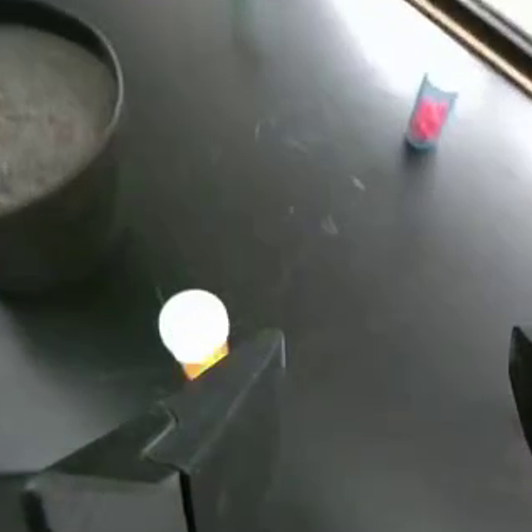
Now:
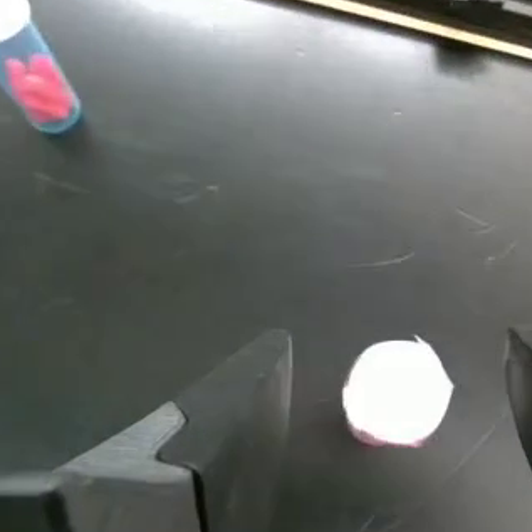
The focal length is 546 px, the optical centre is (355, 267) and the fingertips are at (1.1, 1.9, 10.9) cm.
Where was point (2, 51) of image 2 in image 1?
[437, 93]
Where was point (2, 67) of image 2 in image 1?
[420, 95]
